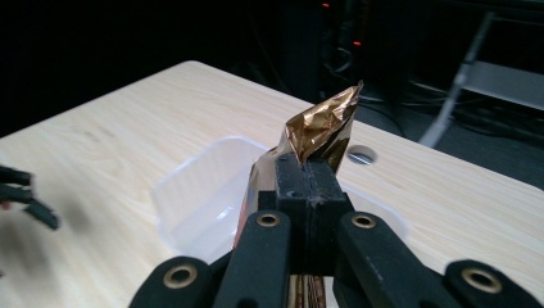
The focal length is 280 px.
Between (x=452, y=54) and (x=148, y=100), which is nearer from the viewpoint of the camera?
(x=148, y=100)

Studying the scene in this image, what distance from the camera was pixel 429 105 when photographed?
180.2 centimetres

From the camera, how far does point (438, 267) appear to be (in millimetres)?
310

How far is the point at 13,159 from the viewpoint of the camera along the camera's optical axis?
1.572 ft

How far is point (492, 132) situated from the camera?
159.7cm

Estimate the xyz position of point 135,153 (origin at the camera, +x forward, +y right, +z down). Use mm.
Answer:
(478, -234, -1)

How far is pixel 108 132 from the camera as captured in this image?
0.53 metres

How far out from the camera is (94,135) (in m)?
0.52

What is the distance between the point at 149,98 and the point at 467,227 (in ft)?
2.04

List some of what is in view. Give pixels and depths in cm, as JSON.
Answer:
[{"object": "crinkled gold foil", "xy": [323, 125], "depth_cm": 11.5}, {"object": "tub", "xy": [194, 193], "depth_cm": 34.7}]

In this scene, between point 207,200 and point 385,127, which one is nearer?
point 207,200

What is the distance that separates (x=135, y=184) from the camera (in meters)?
0.42

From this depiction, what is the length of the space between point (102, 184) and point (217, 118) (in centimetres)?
22.6

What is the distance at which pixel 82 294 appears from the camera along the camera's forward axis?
0.30 m

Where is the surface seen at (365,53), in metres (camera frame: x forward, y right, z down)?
(1.688, 0.567, -0.610)

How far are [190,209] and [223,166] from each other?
0.07 meters

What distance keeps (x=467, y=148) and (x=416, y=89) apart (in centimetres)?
56.8

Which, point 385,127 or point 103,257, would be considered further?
point 385,127
